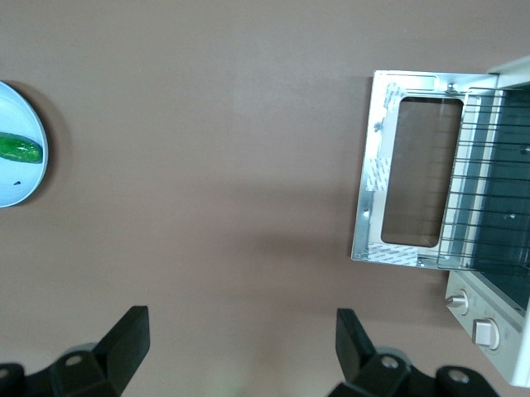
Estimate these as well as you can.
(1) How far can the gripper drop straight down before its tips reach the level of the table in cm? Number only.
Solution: 38.9
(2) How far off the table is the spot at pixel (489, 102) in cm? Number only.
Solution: 5.0
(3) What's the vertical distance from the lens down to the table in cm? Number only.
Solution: 52.7
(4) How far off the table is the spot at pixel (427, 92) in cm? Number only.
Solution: 4.3
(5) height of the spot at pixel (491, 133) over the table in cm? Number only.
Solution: 4.6
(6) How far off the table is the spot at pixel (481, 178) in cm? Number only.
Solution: 4.2
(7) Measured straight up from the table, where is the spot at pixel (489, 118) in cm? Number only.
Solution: 4.8
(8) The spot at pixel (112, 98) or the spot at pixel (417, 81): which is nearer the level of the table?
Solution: spot at pixel (112, 98)
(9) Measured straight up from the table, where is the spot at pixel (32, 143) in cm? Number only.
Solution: 1.6
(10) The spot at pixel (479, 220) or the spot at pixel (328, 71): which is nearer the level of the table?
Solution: spot at pixel (328, 71)
